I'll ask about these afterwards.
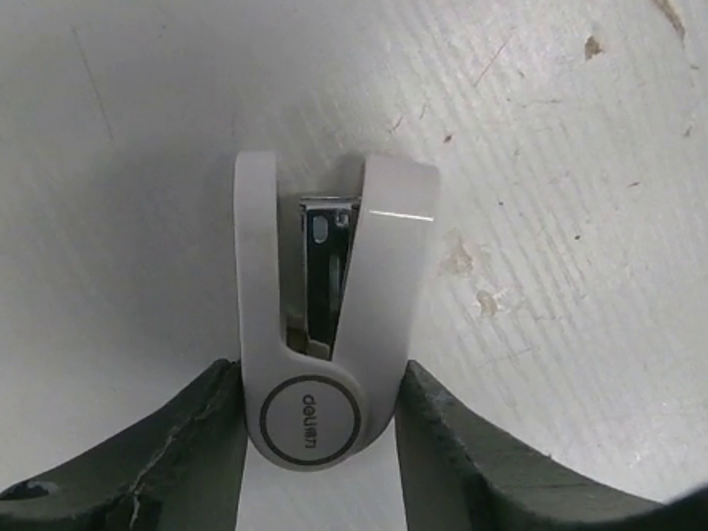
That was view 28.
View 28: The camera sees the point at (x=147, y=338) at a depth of 14.9 centimetres.
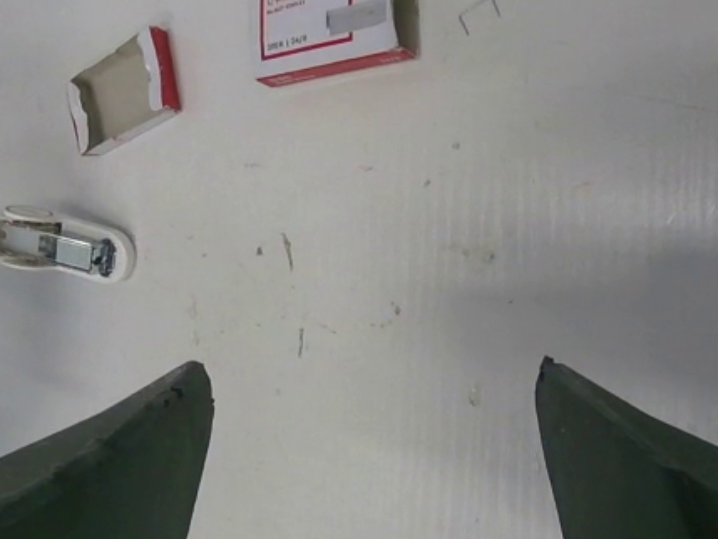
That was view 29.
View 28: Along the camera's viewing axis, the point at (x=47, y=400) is 15.1 centimetres out.
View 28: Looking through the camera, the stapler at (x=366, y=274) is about 12.2 centimetres away.
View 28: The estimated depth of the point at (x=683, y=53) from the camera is 14.0 centimetres.
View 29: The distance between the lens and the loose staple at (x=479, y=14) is 21.3 centimetres.
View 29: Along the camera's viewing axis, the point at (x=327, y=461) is 26.6 centimetres out.
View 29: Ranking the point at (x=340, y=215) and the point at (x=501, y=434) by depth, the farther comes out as the point at (x=340, y=215).
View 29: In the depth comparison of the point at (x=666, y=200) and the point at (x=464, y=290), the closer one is the point at (x=666, y=200).
